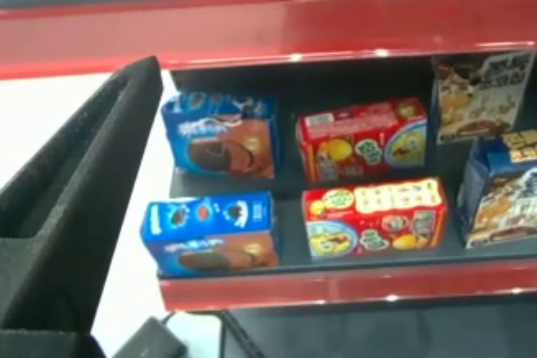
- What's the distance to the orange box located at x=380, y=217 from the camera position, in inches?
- The orange box located at x=380, y=217 sits about 21.1 inches away.
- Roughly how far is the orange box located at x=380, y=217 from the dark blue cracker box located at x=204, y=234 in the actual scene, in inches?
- I'd say 6.8 inches.
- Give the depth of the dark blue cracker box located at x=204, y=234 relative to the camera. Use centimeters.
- 52.0 centimeters.
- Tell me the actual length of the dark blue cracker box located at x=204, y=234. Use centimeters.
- Maybe 12.6 centimeters.
